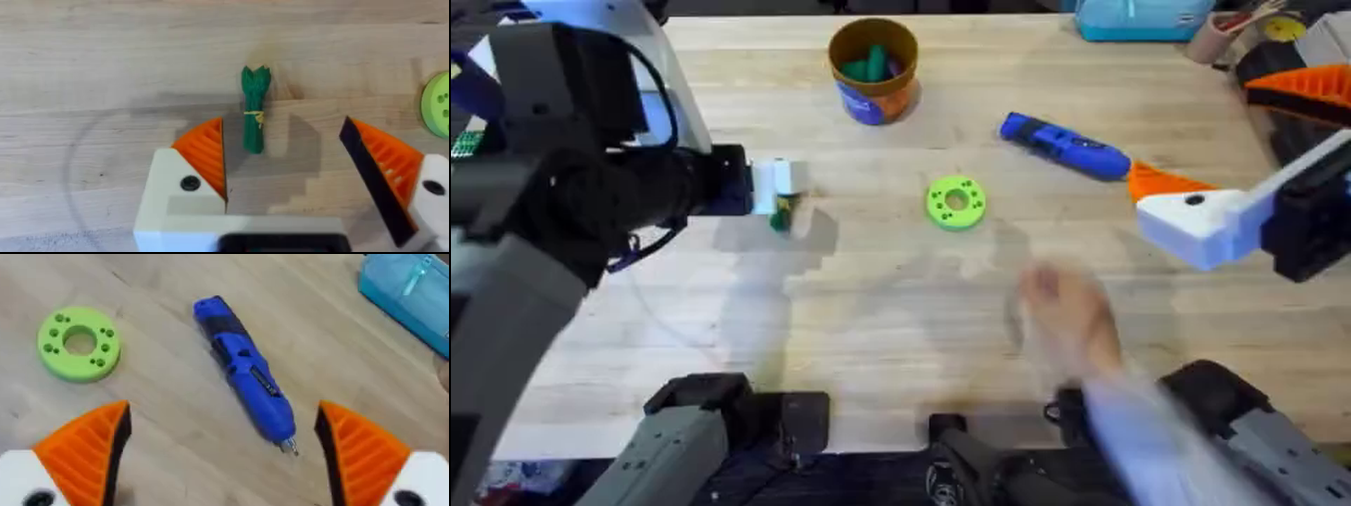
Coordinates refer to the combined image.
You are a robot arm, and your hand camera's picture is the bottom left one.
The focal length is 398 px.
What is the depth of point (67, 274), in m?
0.483
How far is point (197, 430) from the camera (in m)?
0.494
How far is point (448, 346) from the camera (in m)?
0.634
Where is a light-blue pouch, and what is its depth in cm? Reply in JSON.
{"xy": [428, 292], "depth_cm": 60.4}
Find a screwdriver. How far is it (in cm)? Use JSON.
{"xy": [245, 371], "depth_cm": 47.5}
